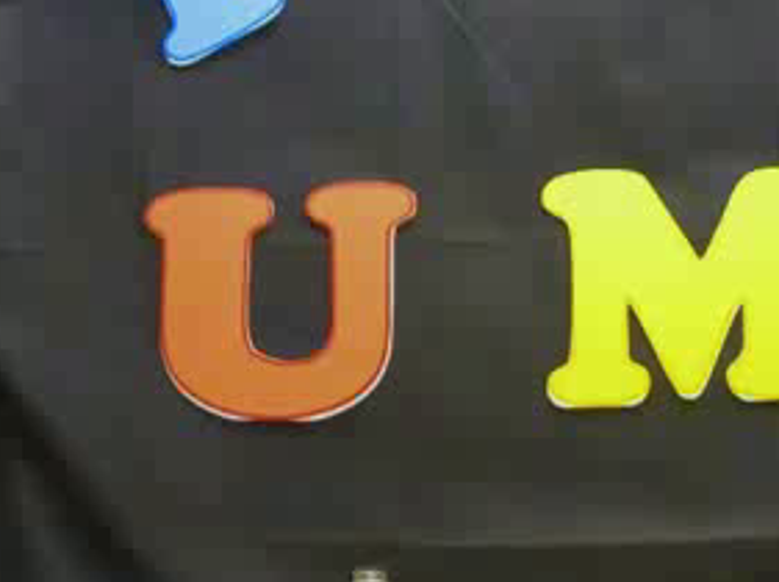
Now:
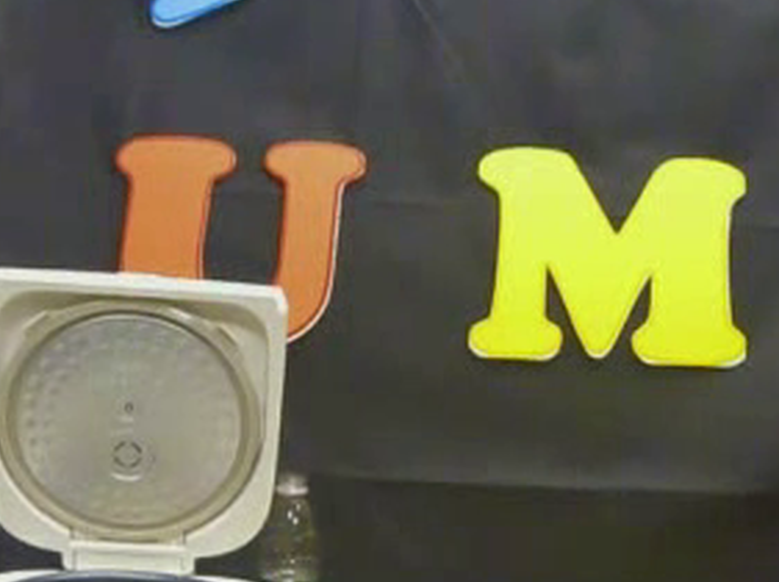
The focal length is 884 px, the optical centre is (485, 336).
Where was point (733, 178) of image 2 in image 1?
out of view
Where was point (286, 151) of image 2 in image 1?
[328, 194]
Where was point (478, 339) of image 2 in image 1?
[558, 388]
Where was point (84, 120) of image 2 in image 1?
[105, 177]
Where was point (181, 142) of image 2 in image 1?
[213, 194]
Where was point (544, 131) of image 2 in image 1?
[610, 149]
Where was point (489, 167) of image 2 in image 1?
[553, 194]
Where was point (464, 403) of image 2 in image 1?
[548, 457]
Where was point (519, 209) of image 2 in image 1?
[591, 238]
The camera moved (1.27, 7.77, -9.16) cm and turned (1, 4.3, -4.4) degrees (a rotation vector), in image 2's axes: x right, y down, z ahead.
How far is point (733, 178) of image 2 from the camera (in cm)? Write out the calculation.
In image 1: out of view, so can't triangulate
Estimated depth ≈ 105.6 cm
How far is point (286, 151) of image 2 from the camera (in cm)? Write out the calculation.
In image 1: (328, 194)
Lens distortion: too large to triangulate
Estimated depth ≈ 106.1 cm
